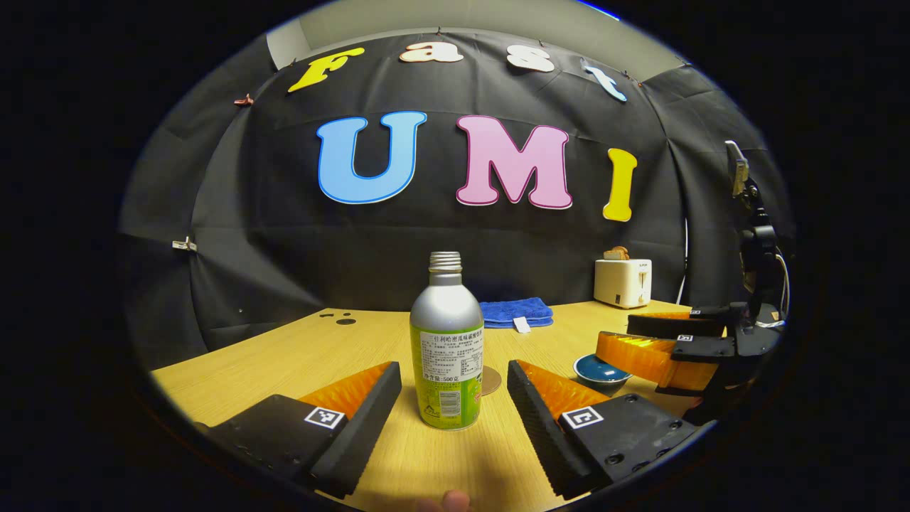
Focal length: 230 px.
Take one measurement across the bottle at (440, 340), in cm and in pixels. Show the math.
Real size: about 5.7 cm
Edge pixels: (411, 340), (483, 340)
Size in the image = 483 - 411 = 72 px
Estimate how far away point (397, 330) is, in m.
0.49
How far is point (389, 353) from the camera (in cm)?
36.6
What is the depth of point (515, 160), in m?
0.55
